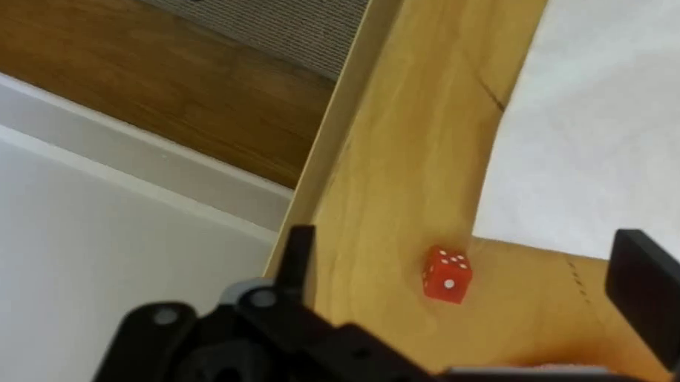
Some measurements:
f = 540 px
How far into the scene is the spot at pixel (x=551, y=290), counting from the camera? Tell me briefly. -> Close to 8.7 in.
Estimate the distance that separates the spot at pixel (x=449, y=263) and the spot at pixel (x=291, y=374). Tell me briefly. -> Approximately 4.9 in.
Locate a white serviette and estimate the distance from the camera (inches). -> (x=660, y=114), 7.6 in
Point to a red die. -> (x=447, y=276)
